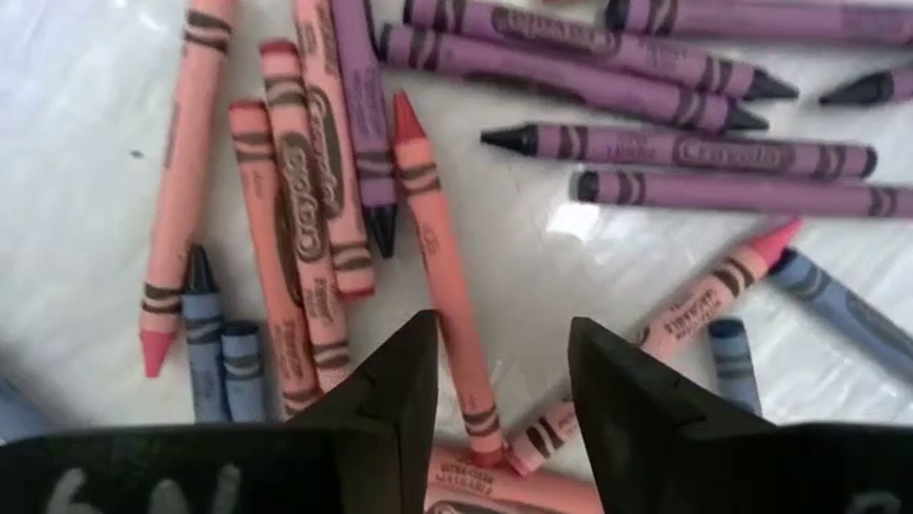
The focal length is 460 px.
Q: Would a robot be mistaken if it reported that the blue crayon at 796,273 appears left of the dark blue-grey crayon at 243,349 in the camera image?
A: Yes.
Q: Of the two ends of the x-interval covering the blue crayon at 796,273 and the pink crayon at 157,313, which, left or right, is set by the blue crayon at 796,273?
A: Right.
